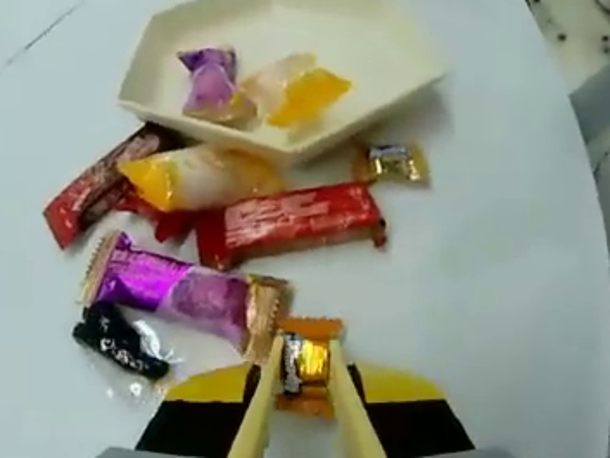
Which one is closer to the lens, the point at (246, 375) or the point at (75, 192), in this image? point at (246, 375)
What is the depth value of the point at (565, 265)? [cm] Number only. 16.5
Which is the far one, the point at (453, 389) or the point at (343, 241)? point at (343, 241)
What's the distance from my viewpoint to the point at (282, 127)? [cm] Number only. 19.3
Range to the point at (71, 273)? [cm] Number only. 16.2
